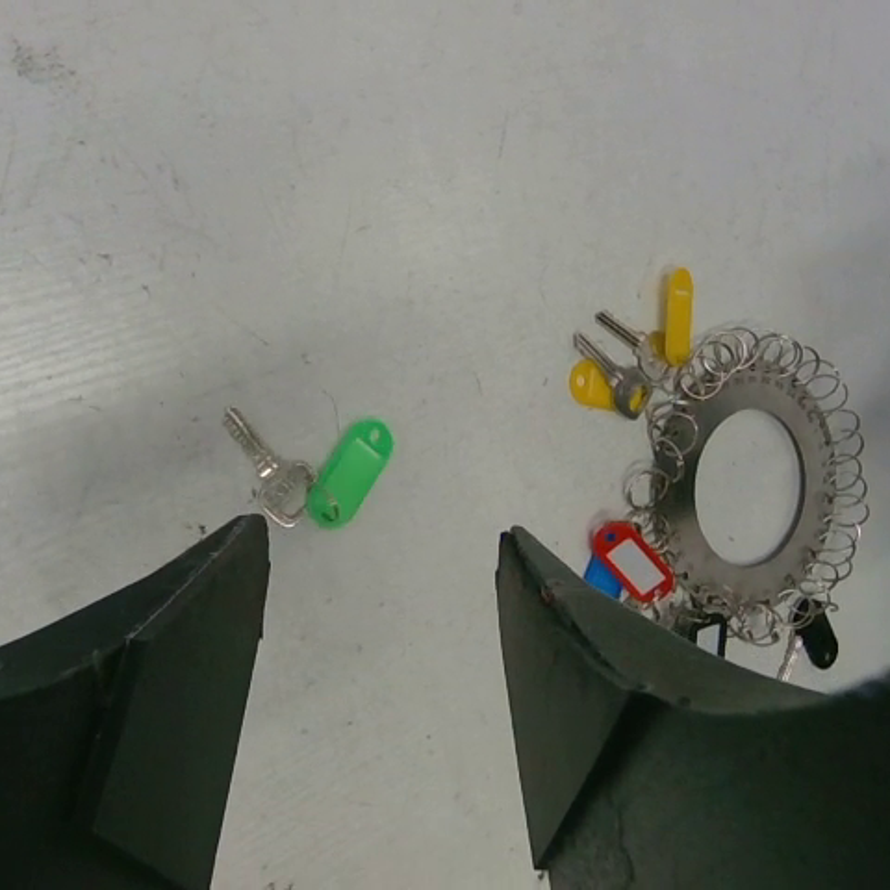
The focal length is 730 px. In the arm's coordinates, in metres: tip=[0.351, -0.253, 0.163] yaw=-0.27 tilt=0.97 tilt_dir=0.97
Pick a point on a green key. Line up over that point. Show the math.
Green key: pixel (360, 455)
Spot straight below the gripper: (233, 497)
Gap right in the image ≈ 0.050 m
Gap up in the image ≈ 0.018 m
Image right, in the arm's axes = (cos(yaw), sin(yaw)) = (cos(-0.27), sin(-0.27)) = (0.964, -0.267)
Image up, in the arm's axes = (-sin(yaw), cos(yaw)) = (0.267, 0.964)
Move = gap right · image right + gap up · image up = 0.050 · (0.964, -0.267) + 0.018 · (0.267, 0.964) = (0.053, 0.004) m
Target = tip + move = (0.351, -0.253) + (0.053, 0.004) = (0.404, -0.249) m
Length of the move = √(0.053² + 0.004²) = 0.053 m
Lined up before moving (within 0.02 m)? 0.053 ≥ 0.02, so no
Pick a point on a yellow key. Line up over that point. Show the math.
Yellow key: pixel (677, 288)
Spot straight below the gripper: (233, 497)
Gap right in the image ≈ 0.216 m
Gap up in the image ≈ 0.103 m
Image right, in the arm's axes = (cos(yaw), sin(yaw)) = (cos(-0.27), sin(-0.27)) = (0.964, -0.267)
Image up, in the arm's axes = (-sin(yaw), cos(yaw)) = (0.267, 0.964)
Move = gap right · image right + gap up · image up = 0.216 · (0.964, -0.267) + 0.103 · (0.267, 0.964) = (0.236, 0.042) m
Target = tip + move = (0.351, -0.253) + (0.236, 0.042) = (0.587, -0.211) m
Length of the move = √(0.236² + 0.042²) = 0.240 m
Lined up before moving (within 0.02 m)? 0.240 ≥ 0.02, so no
